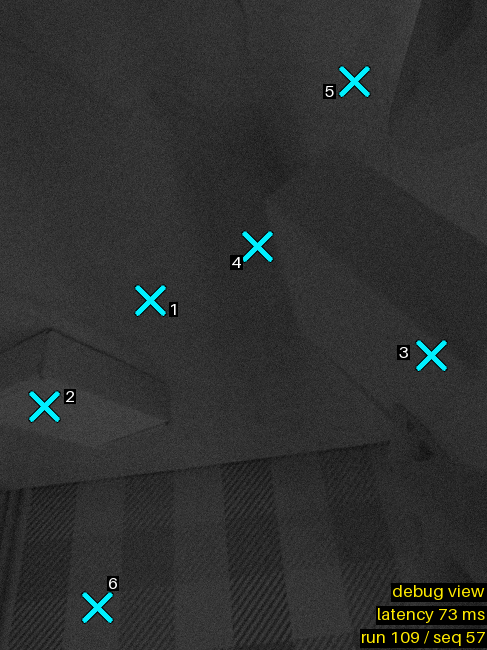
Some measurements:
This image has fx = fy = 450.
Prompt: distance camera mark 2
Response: 383 millimetres

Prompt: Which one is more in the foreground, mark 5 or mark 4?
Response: mark 5

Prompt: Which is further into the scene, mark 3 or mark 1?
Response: mark 1

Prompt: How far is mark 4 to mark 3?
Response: 170 millimetres

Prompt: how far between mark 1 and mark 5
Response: 204 millimetres

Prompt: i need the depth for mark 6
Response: 711 millimetres

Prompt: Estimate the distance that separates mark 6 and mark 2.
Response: 501 millimetres

